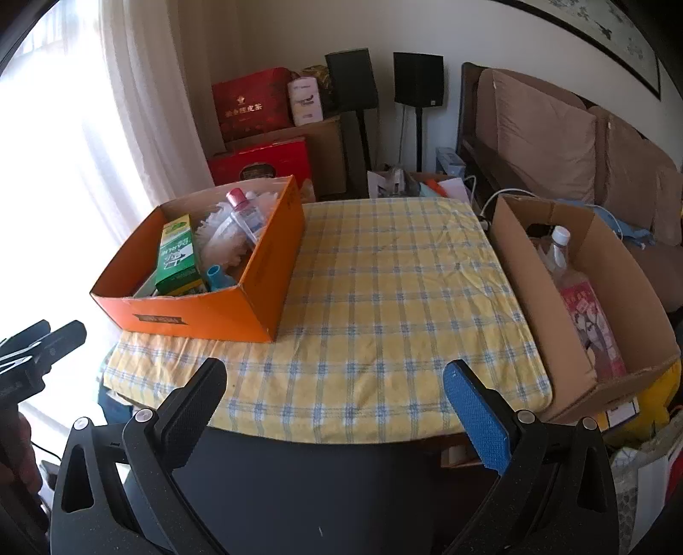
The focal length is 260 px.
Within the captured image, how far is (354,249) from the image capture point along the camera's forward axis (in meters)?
0.38

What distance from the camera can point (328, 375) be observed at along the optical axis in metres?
0.25

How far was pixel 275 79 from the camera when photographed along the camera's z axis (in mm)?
594

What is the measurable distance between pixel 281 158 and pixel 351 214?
1.259 ft

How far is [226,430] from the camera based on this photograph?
0.23 meters

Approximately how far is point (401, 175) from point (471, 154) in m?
0.31

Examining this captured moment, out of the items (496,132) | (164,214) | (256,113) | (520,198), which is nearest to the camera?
(520,198)

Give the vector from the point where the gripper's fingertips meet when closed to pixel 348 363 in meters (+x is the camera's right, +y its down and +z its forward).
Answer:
(0.012, 0.045, 0.128)

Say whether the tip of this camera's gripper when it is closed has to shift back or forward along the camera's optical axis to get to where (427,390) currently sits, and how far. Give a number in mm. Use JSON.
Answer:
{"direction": "forward", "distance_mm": 93}

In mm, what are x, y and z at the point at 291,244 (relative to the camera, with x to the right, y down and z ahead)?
(-60, -54, 360)

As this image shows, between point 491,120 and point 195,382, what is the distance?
1.12 metres

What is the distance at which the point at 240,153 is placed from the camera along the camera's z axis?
2.198 feet

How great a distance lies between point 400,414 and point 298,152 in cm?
69.6

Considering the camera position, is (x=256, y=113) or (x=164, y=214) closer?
(x=164, y=214)

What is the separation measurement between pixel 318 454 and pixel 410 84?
1054mm

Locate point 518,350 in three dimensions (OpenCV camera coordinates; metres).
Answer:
(0.201, 0.074, 0.230)

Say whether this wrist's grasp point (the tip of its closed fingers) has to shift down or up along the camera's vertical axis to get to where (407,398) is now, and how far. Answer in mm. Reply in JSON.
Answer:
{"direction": "down", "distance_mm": 70}

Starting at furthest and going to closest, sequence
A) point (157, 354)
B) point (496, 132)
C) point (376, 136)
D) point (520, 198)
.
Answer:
1. point (376, 136)
2. point (496, 132)
3. point (520, 198)
4. point (157, 354)

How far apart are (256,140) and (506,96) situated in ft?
2.96

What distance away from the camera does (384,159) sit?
1086 mm

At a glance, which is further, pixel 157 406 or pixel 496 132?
pixel 496 132

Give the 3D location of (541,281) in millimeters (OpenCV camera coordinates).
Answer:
(241, -1, 237)

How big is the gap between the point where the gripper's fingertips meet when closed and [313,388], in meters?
0.13

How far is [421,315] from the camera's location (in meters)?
0.29

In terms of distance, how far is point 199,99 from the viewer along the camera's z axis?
58.1 cm

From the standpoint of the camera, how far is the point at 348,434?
0.21 m

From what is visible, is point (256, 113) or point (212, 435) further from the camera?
point (256, 113)
